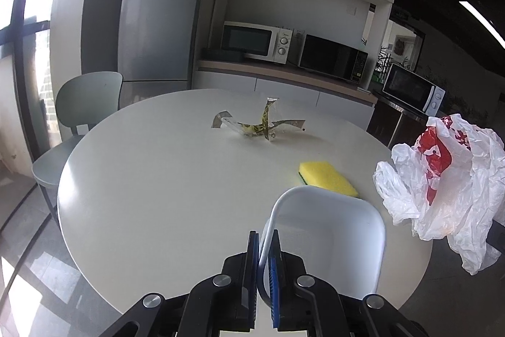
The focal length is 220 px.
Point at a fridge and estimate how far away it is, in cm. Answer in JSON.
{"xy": [145, 41], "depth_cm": 97.9}
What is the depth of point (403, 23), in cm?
266.1
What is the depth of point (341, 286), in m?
0.109
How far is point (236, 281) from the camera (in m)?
0.081
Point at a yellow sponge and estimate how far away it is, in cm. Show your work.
Position in the image: (320, 174)
Opposite edges: (299, 168), (348, 181)
Apparent size = √((348 − 299)² + (181 − 168)²) = 51 px
Physical size ≈ 8.2 cm
Depth = focal length × physical size ÷ apparent size = 220 × 8.2 ÷ 51 = 35.4 cm
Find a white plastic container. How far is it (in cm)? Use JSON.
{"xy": [338, 233], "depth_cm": 12.0}
